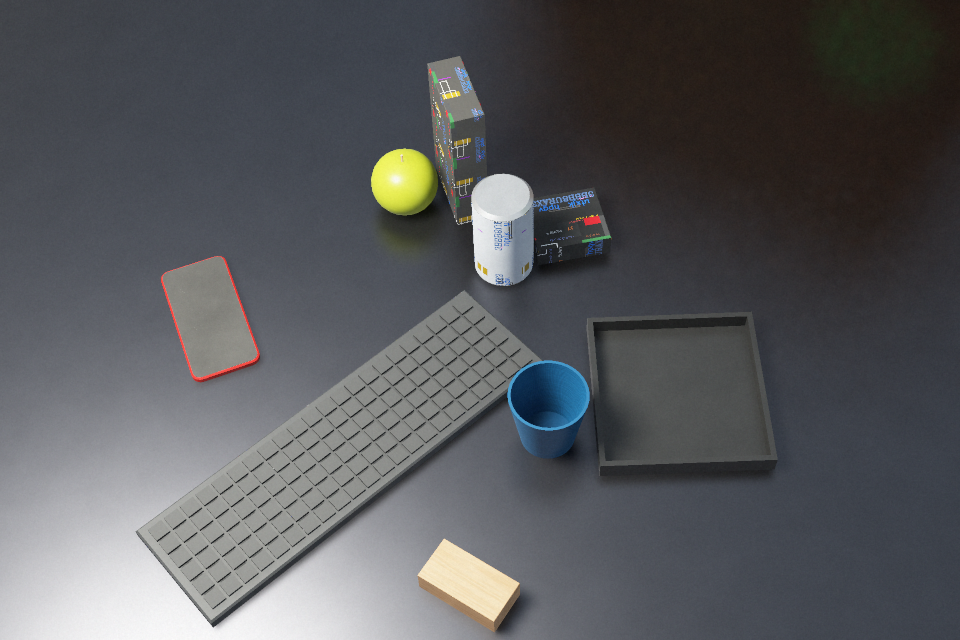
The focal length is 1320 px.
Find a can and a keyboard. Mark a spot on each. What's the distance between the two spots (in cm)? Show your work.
Can: pixel (503, 229), depth ~ 139.3 cm
Keyboard: pixel (335, 457), depth ~ 134.3 cm
Difference in the image plane ~ 29.1 cm
Depth difference = 139.3 - 134.3 = 5.0 cm
Distance = sqrt(difference in the image plane**2 + depth difference**2) = sqrt(29.1**2 + 5.0**2) = 29.5 cm
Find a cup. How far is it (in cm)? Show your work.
Position in the image: (548, 406)
Opposite edges: (537, 362), (566, 450)
Apparent span = sqrt((566 - 537)**2 + (450 - 362)**2) = 93 px
Actual span ~ 9.2 cm
Depth = focal length * actual span / apparent span = 1320 * 9.2 / 93 = 130.6 cm
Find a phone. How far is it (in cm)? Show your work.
Position in the image: (210, 319)
Opposite edges: (177, 329), (242, 307)
Apparent span = sqrt((242 - 177)**2 + (329 - 307)**2) = 69 px
Actual span ~ 7.4 cm
Depth = focal length * actual span / apparent span = 1320 * 7.4 / 69 = 141.6 cm
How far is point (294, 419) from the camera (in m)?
1.373
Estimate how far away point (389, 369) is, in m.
1.405
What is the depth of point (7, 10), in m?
1.766
